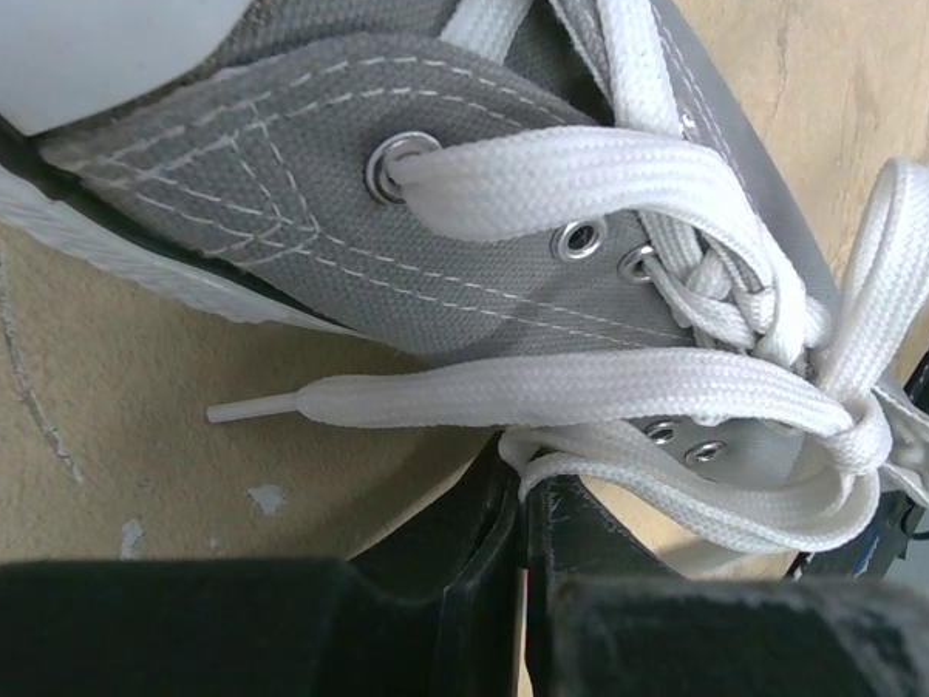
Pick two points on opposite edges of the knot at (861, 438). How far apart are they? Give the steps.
Physical size: about 1.0 cm
Opposite edges: (830, 454), (887, 426)
Size in the image = sqrt((887 - 830)^2 + (454 - 426)^2) = 64 px
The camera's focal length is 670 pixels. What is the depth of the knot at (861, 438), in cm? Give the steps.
Depth = focal length * physical size / size in the image = 670 * 1.0 / 64 = 10.5 cm
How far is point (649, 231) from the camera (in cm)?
9.9
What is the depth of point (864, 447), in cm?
10.5
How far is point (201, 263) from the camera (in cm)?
7.6
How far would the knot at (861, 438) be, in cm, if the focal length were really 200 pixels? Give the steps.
Depth = focal length * physical size / size in the image = 200 * 1.0 / 64 = 3.1 cm
